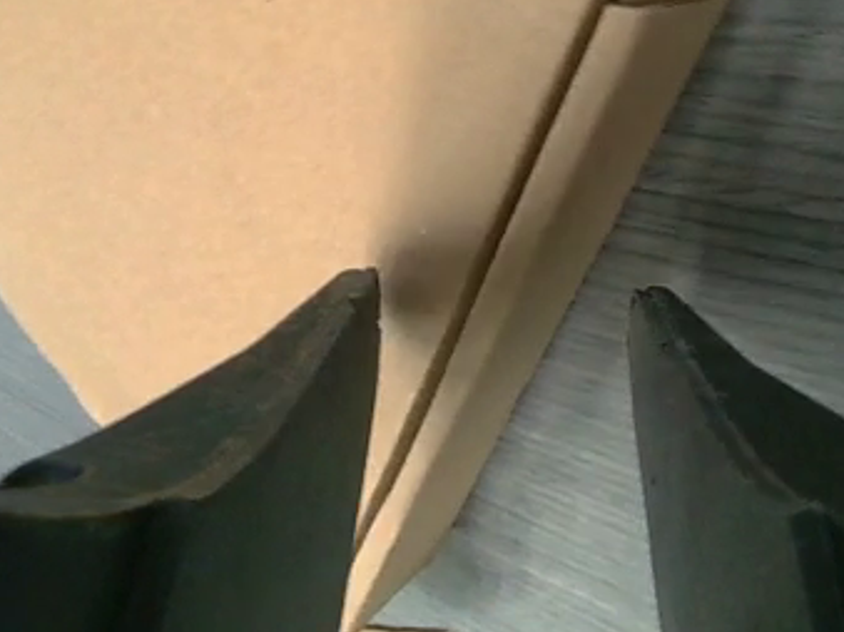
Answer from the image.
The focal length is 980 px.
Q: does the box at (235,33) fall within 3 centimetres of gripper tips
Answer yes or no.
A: no
